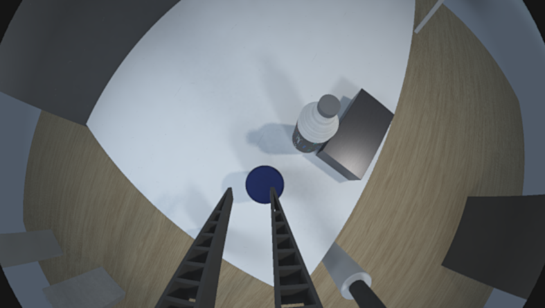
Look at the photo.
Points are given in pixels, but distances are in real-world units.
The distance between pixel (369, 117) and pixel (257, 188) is 11 inches.
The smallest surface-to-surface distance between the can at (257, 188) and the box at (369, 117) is 4 inches.
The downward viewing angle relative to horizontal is 81 degrees.
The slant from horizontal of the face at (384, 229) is 0 degrees.
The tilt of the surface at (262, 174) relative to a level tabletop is 0 degrees.
